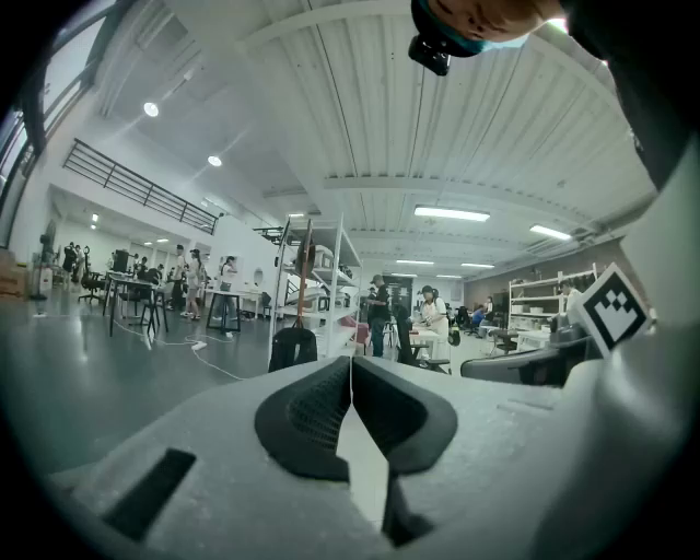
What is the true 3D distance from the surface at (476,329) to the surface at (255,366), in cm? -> About 624.0 centimeters.
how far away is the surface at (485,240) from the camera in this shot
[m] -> 3.602 meters from the camera.
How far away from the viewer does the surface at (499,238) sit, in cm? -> Maybe 344.1 centimeters.
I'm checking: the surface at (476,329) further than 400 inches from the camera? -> No
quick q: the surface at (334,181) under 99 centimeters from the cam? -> No
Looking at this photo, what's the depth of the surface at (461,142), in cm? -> Estimated at 134.2 centimeters.
